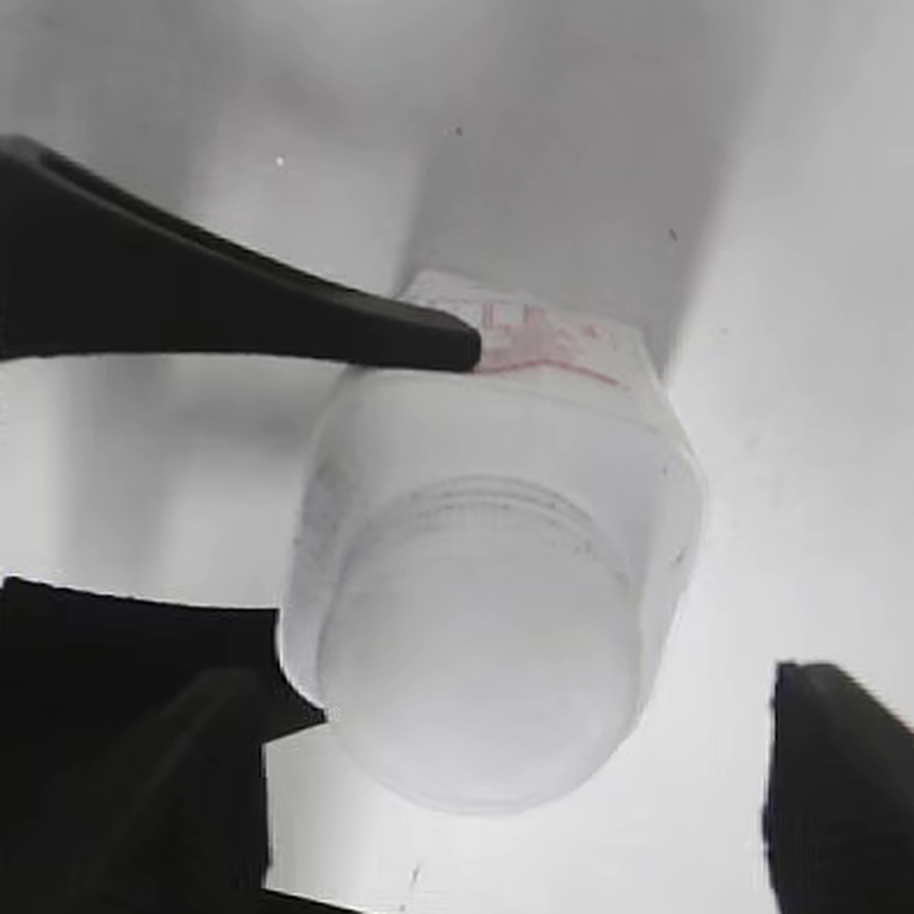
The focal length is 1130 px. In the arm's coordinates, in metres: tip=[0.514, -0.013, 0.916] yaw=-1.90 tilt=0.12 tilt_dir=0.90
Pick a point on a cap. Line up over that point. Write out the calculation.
Cap: at (475, 672)
Spot straight below the gripper: (528, 695)
Gap right in the picture ≈ -0.006 m
Gap up in the picture ≈ 0.002 m
Picture right, in the arm's axes = (cos(yaw), sin(yaw)) = (cos(-1.90), sin(-1.90)) = (-0.323, -0.946)
Picture up, in the arm's axes = (-sin(yaw), cos(yaw)) = (0.946, -0.323)
Move = gap right × picture right + gap up × picture up = -0.006 × (-0.323, -0.946) + 0.002 × (0.946, -0.323) = (0.004, 0.005) m
Goal = tip + move = (0.514, -0.013) + (0.004, 0.005) = (0.518, -0.008) m
Distance to move = √(0.004² + 0.005²) = 0.006 m
Lined up before the move (within 0.02 m)? 0.006 < 0.02, so yes
